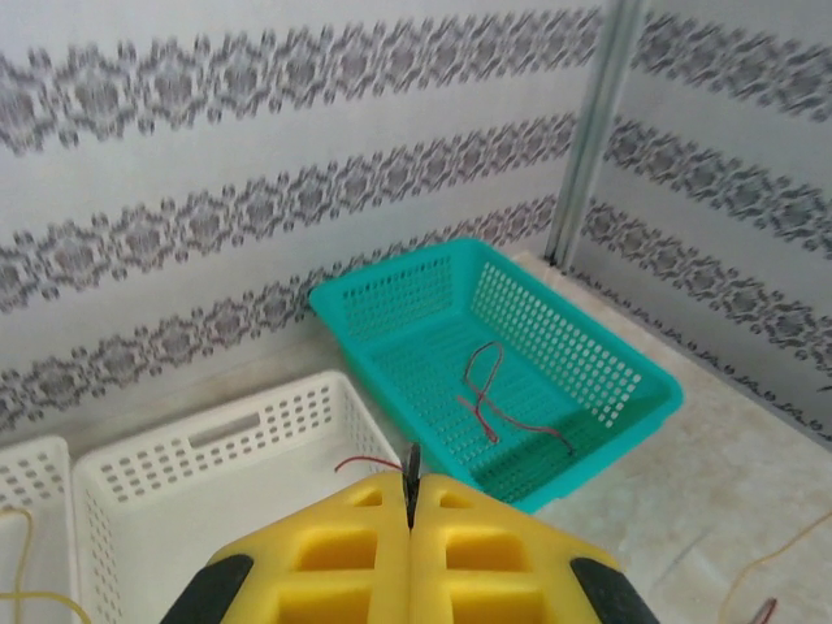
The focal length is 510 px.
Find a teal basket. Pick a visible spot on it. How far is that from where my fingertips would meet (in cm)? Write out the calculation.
Where the fingertips would meet: at (411, 502), depth: about 9.4 cm
Teal basket: at (408, 317), depth: about 69.7 cm
Forward = object depth - fingertip depth = 69.7 - 9.4 = 60.3 cm
Right of the fingertips: about 0.1 cm
Down from the fingertips: about -3.2 cm
Distance = sqrt(forward^2 + right^2 + down^2) = sqrt(60.3^2 + 0.1^2 + (-3.2)^2) = 60.4 cm
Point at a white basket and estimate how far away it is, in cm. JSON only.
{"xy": [183, 488], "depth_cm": 50.3}
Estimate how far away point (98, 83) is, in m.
0.403
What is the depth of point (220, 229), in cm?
53.3
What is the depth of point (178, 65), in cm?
42.9
